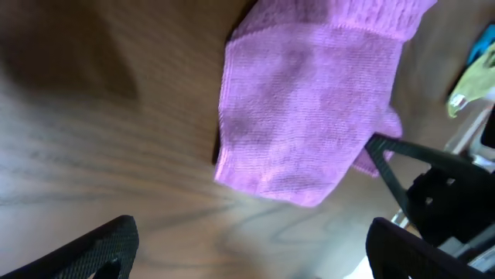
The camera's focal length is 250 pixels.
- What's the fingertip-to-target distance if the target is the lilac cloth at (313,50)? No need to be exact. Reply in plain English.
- The gap between the jaw tips and the lilac cloth at (313,50) is about 131 mm.
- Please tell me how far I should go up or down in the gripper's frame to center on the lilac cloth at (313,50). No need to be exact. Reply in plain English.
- The up/down move of the end effector in its own frame that lines it up with the lilac cloth at (313,50) is 51 mm up.
